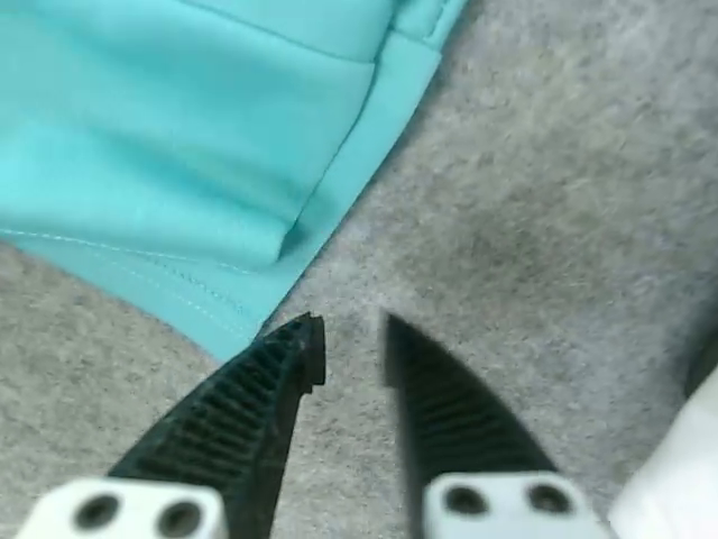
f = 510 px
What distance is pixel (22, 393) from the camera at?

Depth: 17.0 centimeters.

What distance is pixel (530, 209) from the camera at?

Depth: 13.0 centimeters.

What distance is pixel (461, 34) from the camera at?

Depth: 11.1 centimeters.

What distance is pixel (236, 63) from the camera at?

Depth: 11.3 centimeters.

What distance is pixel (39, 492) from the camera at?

Depth: 18.8 centimeters.

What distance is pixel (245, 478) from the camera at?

Depth: 8.2 centimeters.

